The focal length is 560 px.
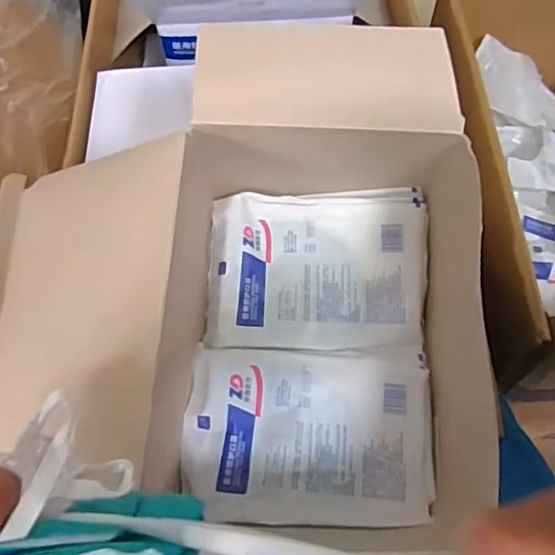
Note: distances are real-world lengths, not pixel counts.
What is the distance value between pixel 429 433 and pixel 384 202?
0.20 meters

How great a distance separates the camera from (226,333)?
1.568 feet

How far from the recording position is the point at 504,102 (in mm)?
871

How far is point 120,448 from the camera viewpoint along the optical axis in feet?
1.14

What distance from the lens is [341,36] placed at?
0.38m

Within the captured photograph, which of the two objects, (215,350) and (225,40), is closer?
(225,40)

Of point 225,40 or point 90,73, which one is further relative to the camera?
point 90,73

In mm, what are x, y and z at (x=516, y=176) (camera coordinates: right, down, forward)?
(336, -142, 775)

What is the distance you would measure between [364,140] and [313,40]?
82 millimetres

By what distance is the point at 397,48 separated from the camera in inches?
14.50

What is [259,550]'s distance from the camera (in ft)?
0.65

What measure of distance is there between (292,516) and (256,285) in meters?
0.18

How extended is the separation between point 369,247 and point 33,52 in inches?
21.46

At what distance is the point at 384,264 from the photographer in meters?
0.49

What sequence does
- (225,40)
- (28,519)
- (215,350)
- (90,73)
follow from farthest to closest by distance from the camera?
(90,73) → (215,350) → (225,40) → (28,519)

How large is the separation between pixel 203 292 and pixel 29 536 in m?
0.31

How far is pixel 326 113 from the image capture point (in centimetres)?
38.7

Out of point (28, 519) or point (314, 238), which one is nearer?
point (28, 519)

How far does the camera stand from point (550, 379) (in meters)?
0.58

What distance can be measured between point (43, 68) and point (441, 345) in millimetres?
623

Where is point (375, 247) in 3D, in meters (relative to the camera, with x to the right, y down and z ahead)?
(0.086, -0.027, 0.494)

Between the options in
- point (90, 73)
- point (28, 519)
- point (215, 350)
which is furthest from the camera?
point (90, 73)

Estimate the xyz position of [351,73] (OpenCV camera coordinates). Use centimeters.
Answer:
(5.2, -14.1, 37.9)
